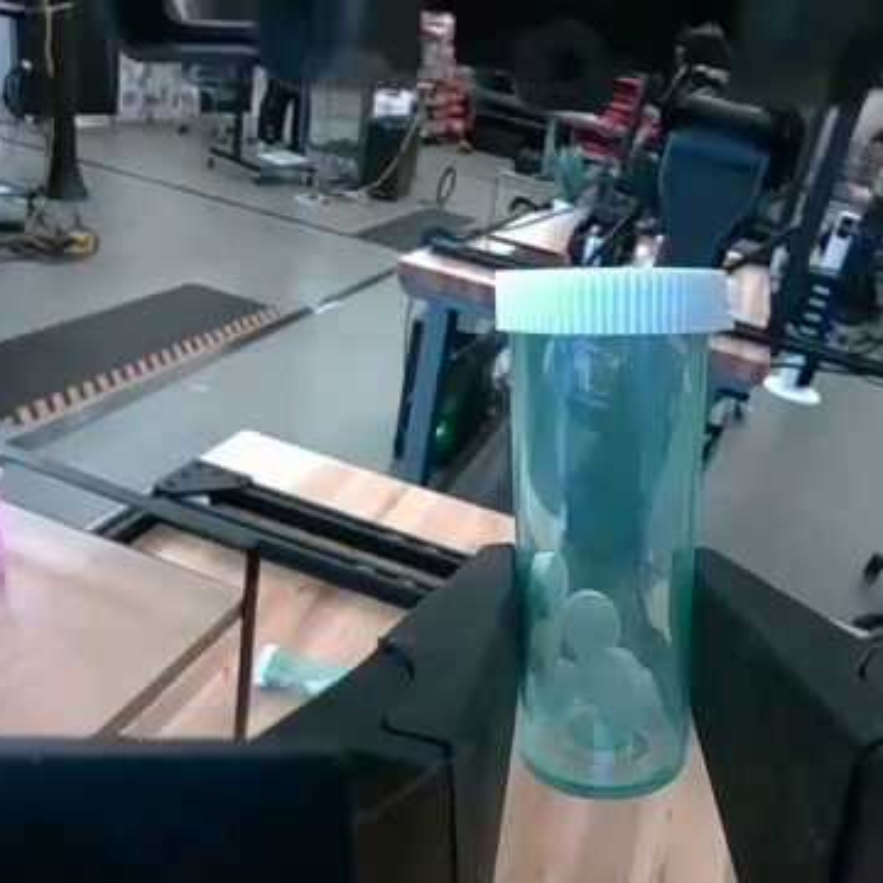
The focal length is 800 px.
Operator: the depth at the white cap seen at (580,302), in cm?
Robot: 9
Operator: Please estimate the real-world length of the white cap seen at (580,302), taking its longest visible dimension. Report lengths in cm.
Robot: 3
